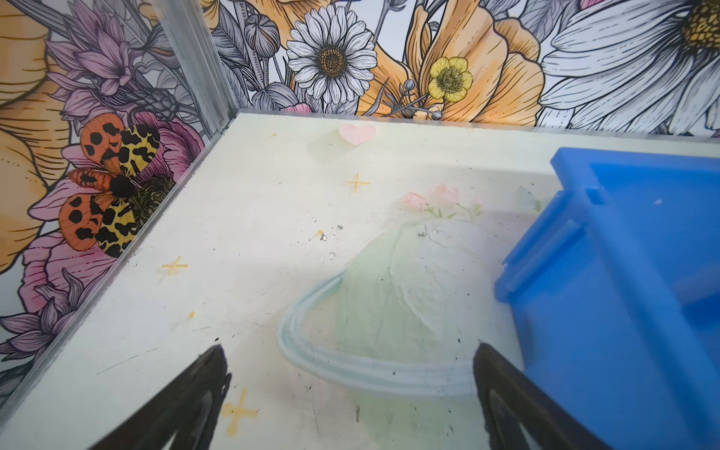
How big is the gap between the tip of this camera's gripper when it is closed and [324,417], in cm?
10.2

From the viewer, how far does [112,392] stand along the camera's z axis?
17.8 cm

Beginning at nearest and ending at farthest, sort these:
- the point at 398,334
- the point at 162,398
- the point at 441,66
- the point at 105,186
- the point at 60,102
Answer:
the point at 162,398
the point at 398,334
the point at 60,102
the point at 105,186
the point at 441,66

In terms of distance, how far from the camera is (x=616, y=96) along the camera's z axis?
0.33 m

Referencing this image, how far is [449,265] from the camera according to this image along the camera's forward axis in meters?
0.23

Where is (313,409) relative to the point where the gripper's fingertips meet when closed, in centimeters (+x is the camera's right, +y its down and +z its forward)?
(-2.5, 6.8, 7.3)

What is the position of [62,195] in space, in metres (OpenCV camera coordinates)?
(-0.278, -0.020, 0.242)

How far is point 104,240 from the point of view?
283 millimetres

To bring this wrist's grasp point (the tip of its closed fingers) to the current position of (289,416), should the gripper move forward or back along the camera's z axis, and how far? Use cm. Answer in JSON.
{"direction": "forward", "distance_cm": 7.2}

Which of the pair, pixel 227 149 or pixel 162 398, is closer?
pixel 162 398

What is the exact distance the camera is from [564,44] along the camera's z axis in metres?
0.30

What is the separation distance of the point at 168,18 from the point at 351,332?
0.43 m

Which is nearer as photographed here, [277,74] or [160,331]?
[160,331]

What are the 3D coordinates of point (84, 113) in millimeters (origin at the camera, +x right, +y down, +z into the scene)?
(-270, -98, 254)

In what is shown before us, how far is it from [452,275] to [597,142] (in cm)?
31.5

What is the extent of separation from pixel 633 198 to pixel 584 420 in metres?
0.12

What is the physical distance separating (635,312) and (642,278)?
0.49 inches

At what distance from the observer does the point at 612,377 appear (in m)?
0.11

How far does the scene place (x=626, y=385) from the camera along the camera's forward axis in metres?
0.10

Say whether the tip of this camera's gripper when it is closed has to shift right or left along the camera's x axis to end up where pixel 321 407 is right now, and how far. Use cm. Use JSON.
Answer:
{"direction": "left", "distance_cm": 2.0}

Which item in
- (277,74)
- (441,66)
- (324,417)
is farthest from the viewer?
(277,74)

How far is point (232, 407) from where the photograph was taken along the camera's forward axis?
0.558 feet

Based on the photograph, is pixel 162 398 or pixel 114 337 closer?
pixel 162 398

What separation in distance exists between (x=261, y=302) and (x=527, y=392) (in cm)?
19.2

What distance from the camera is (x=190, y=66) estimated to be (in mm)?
376

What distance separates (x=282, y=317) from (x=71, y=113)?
0.907ft

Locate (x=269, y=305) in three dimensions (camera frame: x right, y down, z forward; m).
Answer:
(-0.070, 0.068, 0.212)
